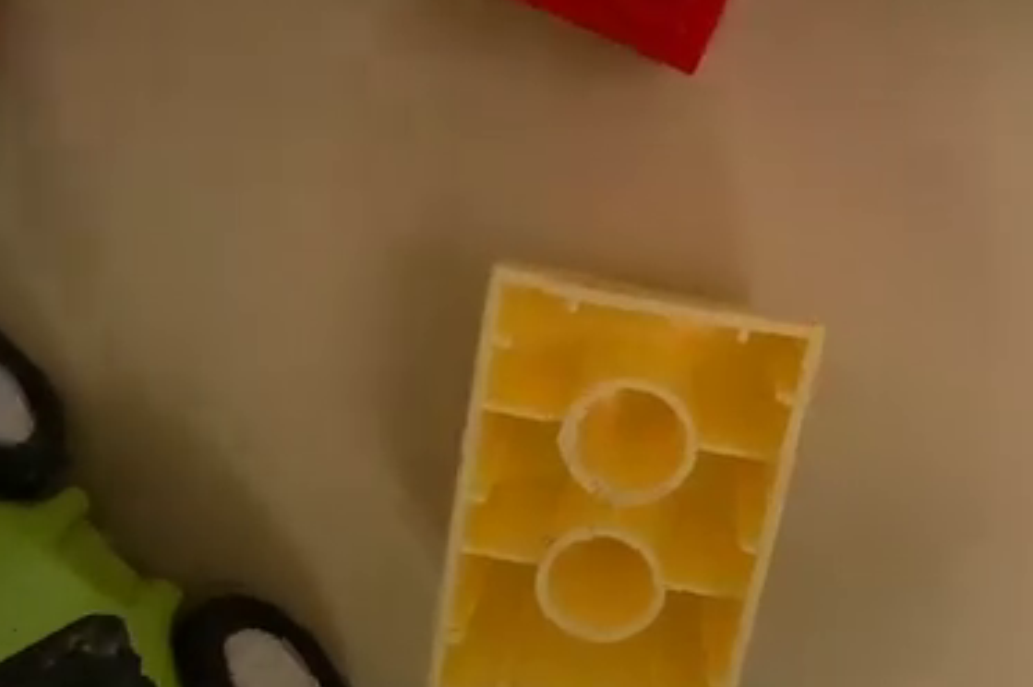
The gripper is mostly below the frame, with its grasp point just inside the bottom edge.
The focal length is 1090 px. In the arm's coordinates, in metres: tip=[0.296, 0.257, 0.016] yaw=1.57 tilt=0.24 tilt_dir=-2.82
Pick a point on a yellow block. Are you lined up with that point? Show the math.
Yellow block: pixel (624, 505)
Going straight down, the gripper lands at: (679, 579)
Error right in the image ≈ -0.005 m
Error up in the image ≈ 0.008 m
Image right, in the arm's axes = (cos(yaw), sin(yaw)) = (cos(1.57), sin(1.57)) = (0.001, 1.000)
Image up, in the arm's axes = (-sin(yaw), cos(yaw)) = (-1.000, 0.001)
Move = error right · image right + error up · image up = -0.005 · (0.001, 1.000) + 0.008 · (-1.000, 0.001) = (-0.008, -0.005) m
Goal = tip + move = (0.296, 0.257) + (-0.008, -0.005) = (0.288, 0.252) m
Length of the move = √((-0.008)² + (-0.005)²) = 0.009 m
Lined up (within 0.02 m)? 0.009 < 0.02, so yes
